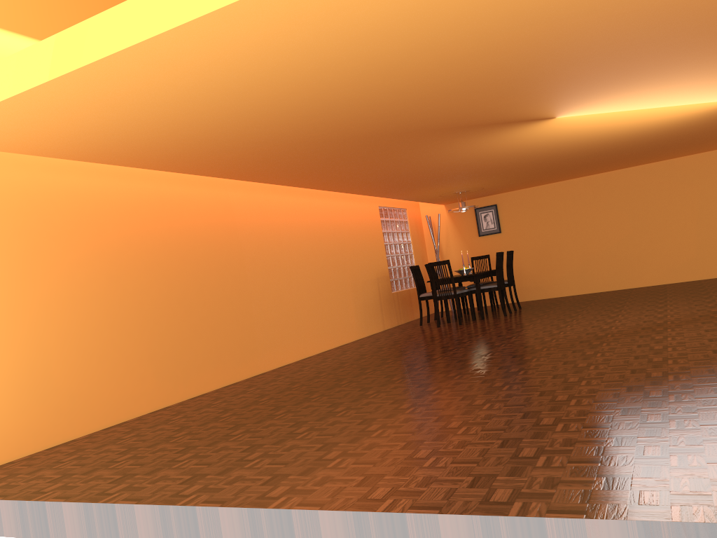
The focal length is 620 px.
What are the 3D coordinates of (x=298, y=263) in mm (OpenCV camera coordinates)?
(-645, -64, 6692)

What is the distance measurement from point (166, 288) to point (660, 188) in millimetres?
7014

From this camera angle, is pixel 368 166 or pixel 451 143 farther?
pixel 368 166

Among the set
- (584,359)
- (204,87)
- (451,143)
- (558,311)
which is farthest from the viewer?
(558,311)

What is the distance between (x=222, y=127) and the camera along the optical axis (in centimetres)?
356

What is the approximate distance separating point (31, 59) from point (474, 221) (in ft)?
26.3

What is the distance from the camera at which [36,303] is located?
12.7 feet

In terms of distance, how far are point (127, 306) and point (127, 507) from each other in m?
2.32

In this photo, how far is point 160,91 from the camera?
2.82 meters

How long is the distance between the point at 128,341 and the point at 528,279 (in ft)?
21.9

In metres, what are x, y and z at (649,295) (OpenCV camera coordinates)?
(3.52, 0.32, 7.52)

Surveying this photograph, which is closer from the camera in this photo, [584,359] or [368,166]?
[584,359]

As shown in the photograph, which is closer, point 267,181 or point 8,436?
point 8,436

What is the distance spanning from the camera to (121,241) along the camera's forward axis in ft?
15.0

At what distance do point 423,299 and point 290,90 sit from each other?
5.39 m

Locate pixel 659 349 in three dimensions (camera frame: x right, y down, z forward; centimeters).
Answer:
(191, 51, 394)

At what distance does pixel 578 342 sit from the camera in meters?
4.74

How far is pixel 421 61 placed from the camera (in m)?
2.98

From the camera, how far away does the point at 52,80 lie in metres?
2.50

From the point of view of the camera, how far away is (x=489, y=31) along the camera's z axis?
2.71 metres

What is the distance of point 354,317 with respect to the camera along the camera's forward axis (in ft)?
25.1

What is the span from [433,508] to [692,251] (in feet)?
26.4

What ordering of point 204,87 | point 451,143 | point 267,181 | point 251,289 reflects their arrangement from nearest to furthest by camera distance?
point 204,87
point 451,143
point 267,181
point 251,289
